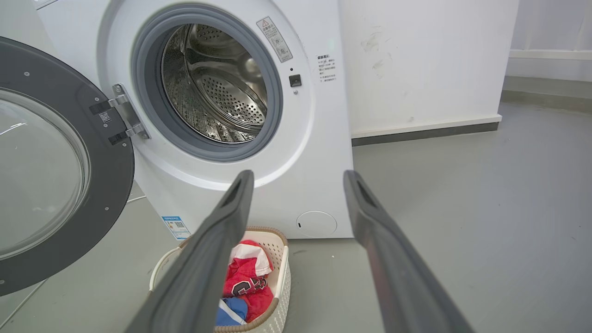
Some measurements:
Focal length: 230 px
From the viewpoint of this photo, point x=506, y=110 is 1113 mm away.
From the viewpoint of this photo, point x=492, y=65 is 870 mm away.
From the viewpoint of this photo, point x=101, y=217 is 506 mm away.
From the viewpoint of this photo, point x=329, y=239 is 700 mm away.
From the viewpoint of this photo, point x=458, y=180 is 797 mm away.
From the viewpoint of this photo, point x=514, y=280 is 492 mm away.
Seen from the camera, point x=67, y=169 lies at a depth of 442 mm.
